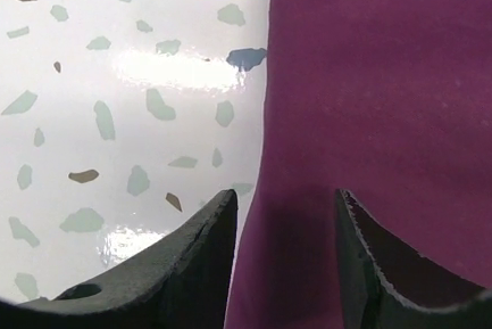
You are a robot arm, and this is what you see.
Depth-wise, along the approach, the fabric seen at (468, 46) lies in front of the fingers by 7.9 centimeters.
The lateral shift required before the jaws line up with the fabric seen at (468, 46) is 8.1 centimeters right.
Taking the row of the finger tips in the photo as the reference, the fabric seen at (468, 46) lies above it.
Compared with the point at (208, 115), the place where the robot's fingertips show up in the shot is lower.
